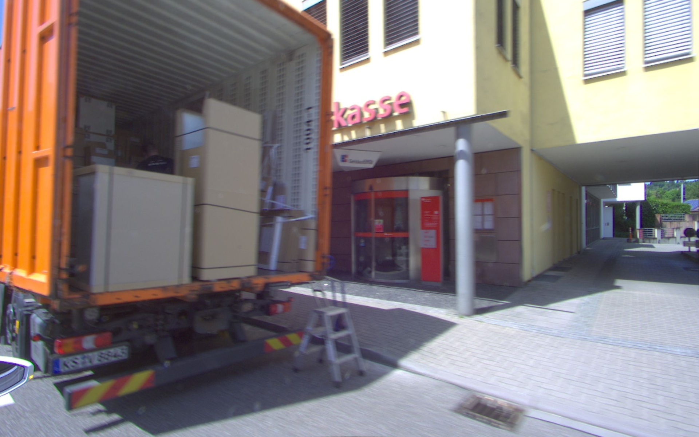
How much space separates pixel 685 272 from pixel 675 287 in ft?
11.2

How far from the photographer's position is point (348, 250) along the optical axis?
11.0 meters

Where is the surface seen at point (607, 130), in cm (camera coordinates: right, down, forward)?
(559, -198, 776)

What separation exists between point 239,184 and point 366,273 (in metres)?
7.51

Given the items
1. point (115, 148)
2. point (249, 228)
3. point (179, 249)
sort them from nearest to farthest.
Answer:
point (179, 249) < point (249, 228) < point (115, 148)

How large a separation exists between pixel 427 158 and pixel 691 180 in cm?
1275

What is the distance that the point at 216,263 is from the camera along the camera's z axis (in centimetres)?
333

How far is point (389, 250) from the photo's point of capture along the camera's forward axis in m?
11.3

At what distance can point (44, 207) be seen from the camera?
2531 millimetres

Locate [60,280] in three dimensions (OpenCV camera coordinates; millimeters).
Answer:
(-1942, 354, 2396)

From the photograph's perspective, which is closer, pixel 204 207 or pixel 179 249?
pixel 179 249

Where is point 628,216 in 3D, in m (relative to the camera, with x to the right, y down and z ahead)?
(27.42, -0.83, 35.17)

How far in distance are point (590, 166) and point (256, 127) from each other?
37.8 feet

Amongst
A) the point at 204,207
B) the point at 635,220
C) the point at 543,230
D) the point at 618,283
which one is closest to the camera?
the point at 204,207

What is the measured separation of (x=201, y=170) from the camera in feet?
11.0

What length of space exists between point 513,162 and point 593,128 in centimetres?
187

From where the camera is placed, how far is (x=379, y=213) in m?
11.3

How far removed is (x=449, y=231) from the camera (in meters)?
9.27

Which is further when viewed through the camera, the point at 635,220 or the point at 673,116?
the point at 635,220

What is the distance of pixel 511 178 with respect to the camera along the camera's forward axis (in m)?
8.03

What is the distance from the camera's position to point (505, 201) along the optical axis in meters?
8.14

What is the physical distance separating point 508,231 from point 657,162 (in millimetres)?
6458
